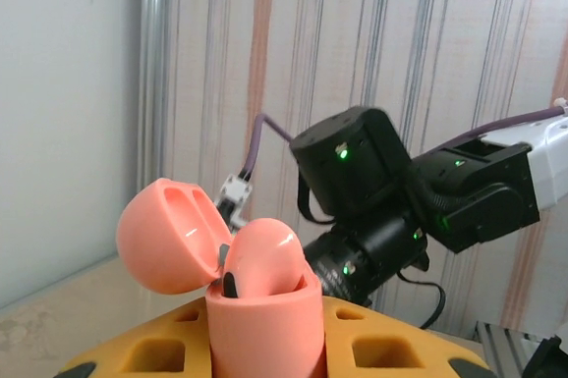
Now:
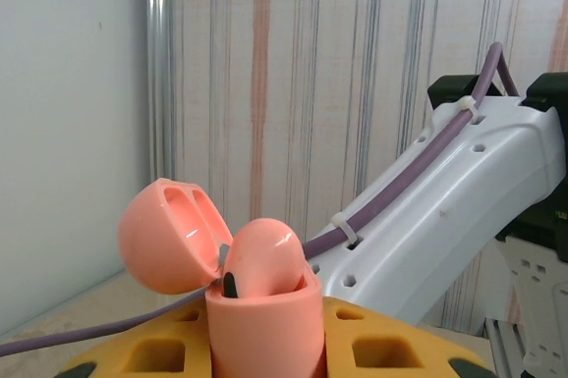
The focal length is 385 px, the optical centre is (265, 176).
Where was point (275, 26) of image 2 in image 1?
[277, 9]
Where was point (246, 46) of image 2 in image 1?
[245, 29]
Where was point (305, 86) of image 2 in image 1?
[305, 75]
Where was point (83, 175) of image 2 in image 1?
[65, 155]
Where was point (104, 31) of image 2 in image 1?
[95, 4]
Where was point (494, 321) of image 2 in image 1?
[486, 325]
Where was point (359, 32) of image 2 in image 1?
[365, 21]
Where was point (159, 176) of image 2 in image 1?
[149, 162]
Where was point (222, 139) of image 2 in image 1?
[215, 126]
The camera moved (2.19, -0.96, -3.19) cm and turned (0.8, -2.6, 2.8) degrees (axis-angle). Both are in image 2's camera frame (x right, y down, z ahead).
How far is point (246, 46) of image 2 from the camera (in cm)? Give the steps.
In image 1: (245, 29)
Lens distortion: small
Corrected for the turn = (245, 29) rotated by (-0.8, 2.6, -2.8) degrees = (256, 36)
Shift in x = 256 − 246 = 10 px
Pixels from centre = 256 − 265 = -9 px
Depth = (focal length × move right − pixels from centre × move ahead) / shift = (385 × 2.19 − (-9) × (-3.19)) / 10 = (843.15 − 28.71) / 10 = 814.44 / 10 = 81.4 cm
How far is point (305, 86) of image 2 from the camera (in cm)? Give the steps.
In image 1: (305, 75)
Lens distortion: small
Corrected for the turn = (305, 75) rotated by (-0.8, 2.6, -2.8) degrees = (318, 78)
Shift in x = 318 − 305 = 13 px
Pixels from centre = 318 − 265 = 53 px
Depth = (focal length × move right − pixels from centre × move ahead) / shift = (385 × 2.19 − 53 × (-3.19)) / 13 = (843.15 − (-169.07)) / 13 = 1012.22 / 13 = 77.9 cm
